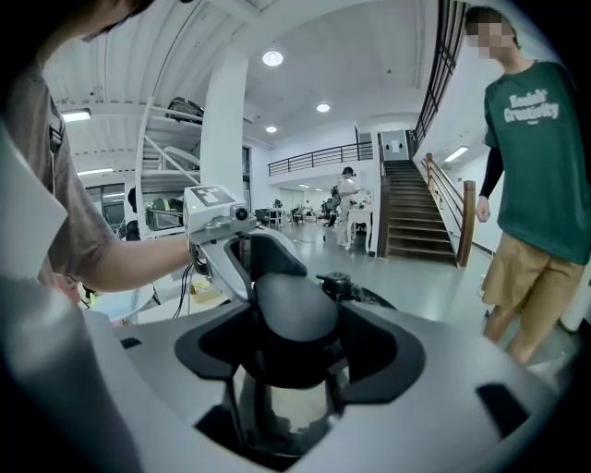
What's the 3D distance the surface at 355,246 to the surface at 274,108 in centimetres? Round it. Don't use digits.
Six hundred seventeen centimetres
What's the 3D distance the surface at 369,274 to the surface at 364,268 in centimetres? Round it. Don't use digits.
Nineteen centimetres
What's the 3D distance the surface at 246,163 to the surface at 264,125 in centimetres? Round it. Don't use digits.
Two hundred fourteen centimetres
Between the surface at 274,108 and the surface at 246,163, what's closest to the camera?
The surface at 274,108
What's nearer the camera in this picture, the surface at 315,247 or the surface at 369,274?
The surface at 369,274
Work out how far the surface at 355,246 is from the camera's viewpoint. I need it in centimetres. Round it. Don't use digits.
Two hundred seventy-three centimetres
What depth does the camera see the surface at 264,125 at in centimetres? Round it. Don't use digits.
Five hundred sixty-nine centimetres
Estimate the camera's range to the surface at 364,268. I need it in centimetres. Round it. Don't use digits.
One hundred seventy-eight centimetres
